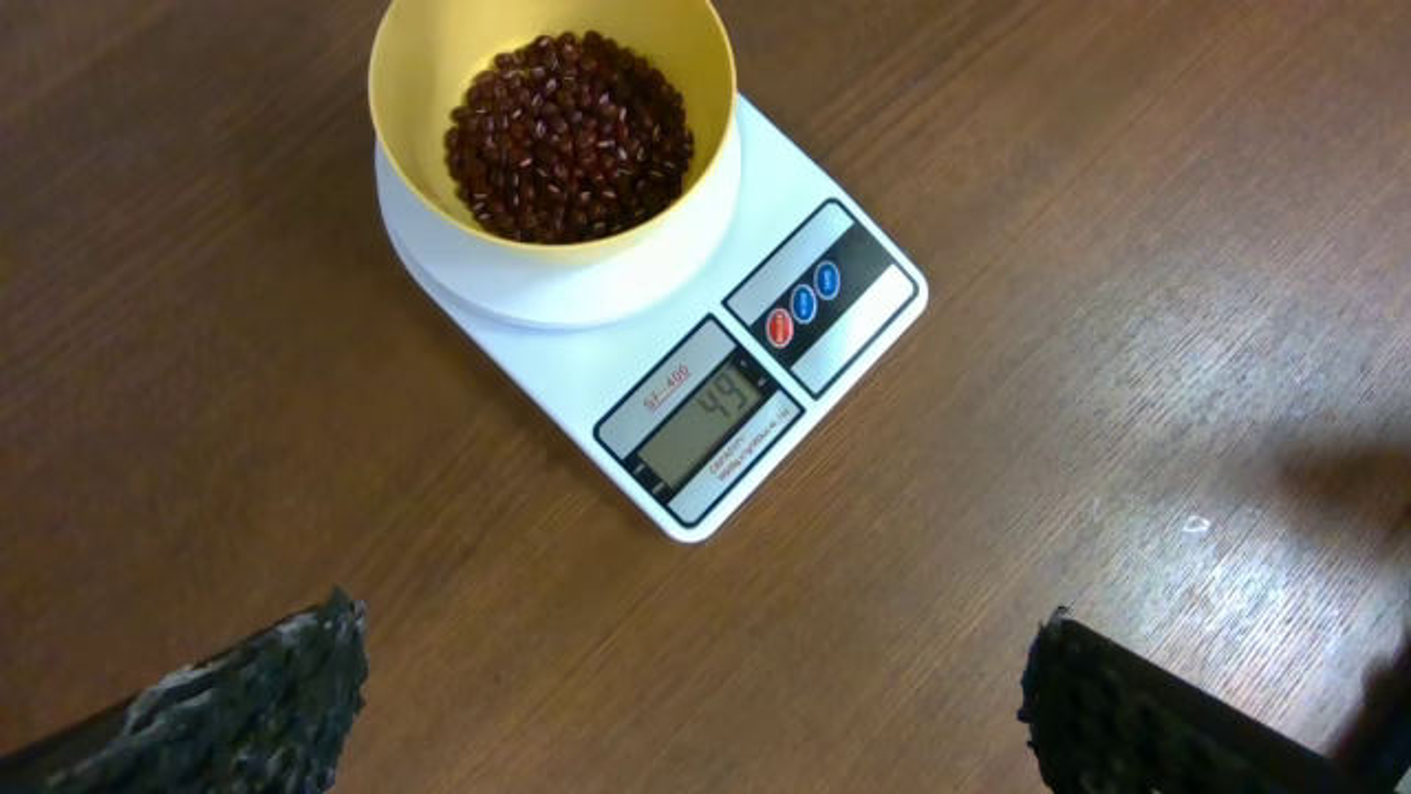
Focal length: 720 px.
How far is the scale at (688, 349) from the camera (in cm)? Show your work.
Physical size ~ 15.1 cm
Opposite edges: (511, 376), (767, 120)
Apparent size = sqrt((767 - 511)**2 + (376 - 120)**2) = 362 px
Depth = focal length * physical size / apparent size = 720 * 15.1 / 362 = 30.0 cm
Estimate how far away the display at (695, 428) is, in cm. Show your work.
Physical size ~ 5.0 cm
Opposite edges: (656, 470), (743, 380)
Apparent size = sqrt((743 - 656)**2 + (470 - 380)**2) = 125 px
Depth = focal length * physical size / apparent size = 720 * 5.0 / 125 = 28.8 cm
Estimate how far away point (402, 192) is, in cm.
27.4
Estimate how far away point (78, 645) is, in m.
0.27
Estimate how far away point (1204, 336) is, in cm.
32.6
